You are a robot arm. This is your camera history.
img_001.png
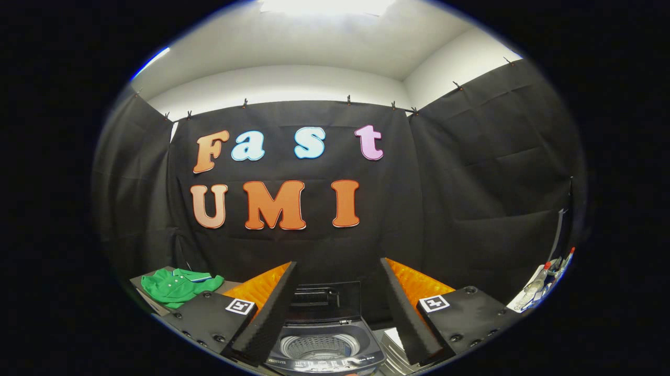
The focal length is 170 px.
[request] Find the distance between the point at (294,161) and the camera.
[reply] around 1091 mm
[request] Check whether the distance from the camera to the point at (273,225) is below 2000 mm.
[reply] yes
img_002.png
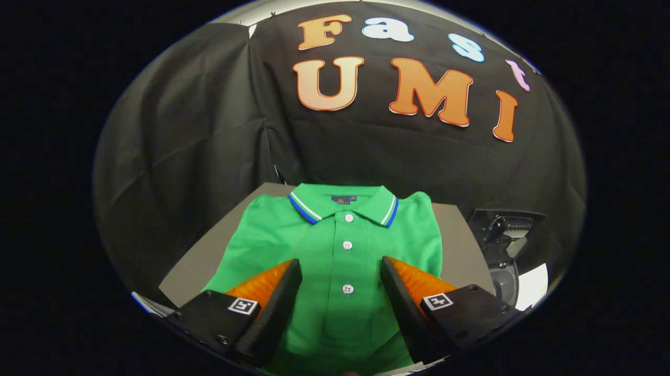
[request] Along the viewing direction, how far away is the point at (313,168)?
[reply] around 953 mm
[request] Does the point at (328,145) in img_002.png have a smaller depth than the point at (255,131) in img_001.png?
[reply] yes
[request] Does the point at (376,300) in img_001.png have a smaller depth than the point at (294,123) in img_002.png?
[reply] no
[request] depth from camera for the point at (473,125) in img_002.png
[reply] around 548 mm
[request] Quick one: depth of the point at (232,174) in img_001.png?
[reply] around 1005 mm
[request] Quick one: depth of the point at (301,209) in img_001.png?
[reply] around 1017 mm
